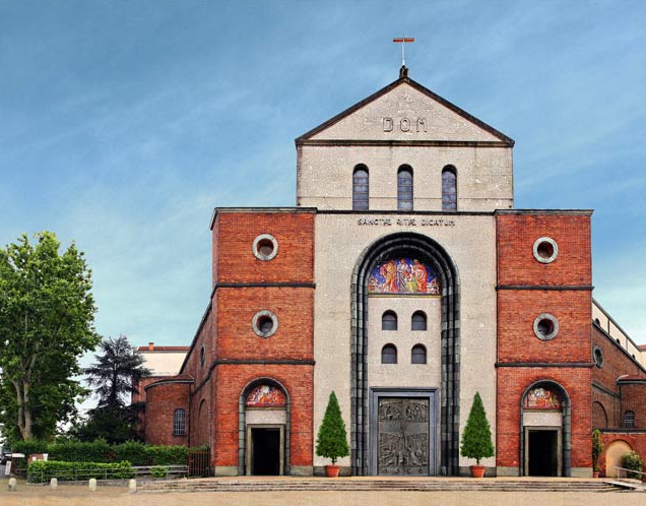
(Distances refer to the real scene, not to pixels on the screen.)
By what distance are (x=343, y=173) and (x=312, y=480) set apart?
43.3 ft

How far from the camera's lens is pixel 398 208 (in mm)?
42155

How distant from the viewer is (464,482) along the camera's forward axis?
120 ft

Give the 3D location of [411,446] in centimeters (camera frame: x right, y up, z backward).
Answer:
(366, -797, -4041)

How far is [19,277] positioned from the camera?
5075 centimetres

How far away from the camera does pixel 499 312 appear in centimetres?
4070

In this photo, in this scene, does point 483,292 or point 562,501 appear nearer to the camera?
point 562,501

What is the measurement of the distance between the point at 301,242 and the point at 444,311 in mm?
6672

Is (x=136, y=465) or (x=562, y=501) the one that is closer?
(x=562, y=501)

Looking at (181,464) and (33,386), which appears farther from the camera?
(33,386)

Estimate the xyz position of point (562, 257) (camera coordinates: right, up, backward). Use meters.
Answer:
(9.98, -0.19, -40.92)

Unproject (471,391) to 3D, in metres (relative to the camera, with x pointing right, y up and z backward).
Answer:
(6.12, -5.71, -40.35)

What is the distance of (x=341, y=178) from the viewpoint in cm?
4226

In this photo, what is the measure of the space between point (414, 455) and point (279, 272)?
9376mm

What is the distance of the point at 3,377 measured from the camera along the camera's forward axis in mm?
51737

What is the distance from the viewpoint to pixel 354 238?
41499 mm

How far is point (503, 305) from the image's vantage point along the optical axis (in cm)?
4070

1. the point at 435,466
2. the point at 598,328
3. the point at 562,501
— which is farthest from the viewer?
the point at 598,328

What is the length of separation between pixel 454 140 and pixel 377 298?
7616 mm

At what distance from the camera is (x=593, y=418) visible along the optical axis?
46.1 meters

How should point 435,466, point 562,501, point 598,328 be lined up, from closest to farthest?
1. point 562,501
2. point 435,466
3. point 598,328

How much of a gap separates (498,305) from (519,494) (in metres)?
9.41

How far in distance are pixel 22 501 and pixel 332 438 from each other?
40.7 ft
